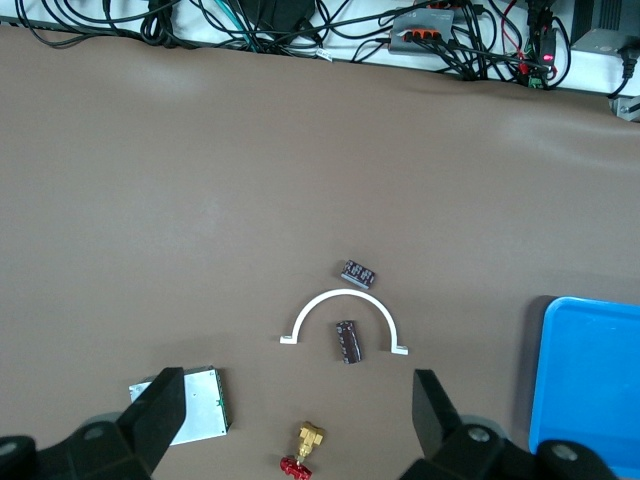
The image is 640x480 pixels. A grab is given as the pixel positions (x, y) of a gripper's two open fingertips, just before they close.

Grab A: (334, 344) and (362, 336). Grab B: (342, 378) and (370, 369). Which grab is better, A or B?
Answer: A

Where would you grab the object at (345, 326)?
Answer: [[333, 343], [362, 336]]

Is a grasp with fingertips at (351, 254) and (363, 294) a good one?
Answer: Yes

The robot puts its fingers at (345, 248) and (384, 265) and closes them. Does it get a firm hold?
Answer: No

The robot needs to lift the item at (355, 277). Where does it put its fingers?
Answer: [[350, 288], [365, 260]]

